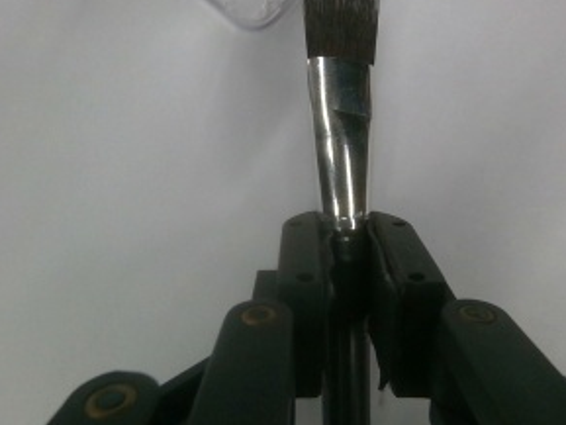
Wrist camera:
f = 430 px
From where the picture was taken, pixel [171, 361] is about 5 inches away.
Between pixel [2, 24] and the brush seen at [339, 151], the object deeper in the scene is pixel [2, 24].
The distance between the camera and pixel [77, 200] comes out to 5 inches.
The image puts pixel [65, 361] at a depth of 5 inches.
